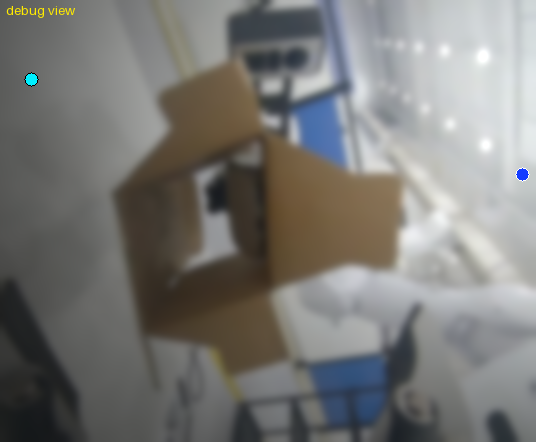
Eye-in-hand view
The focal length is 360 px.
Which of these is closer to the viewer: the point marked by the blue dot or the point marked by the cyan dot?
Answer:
The point marked by the cyan dot.
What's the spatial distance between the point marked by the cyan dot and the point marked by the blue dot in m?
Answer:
6.0 m.
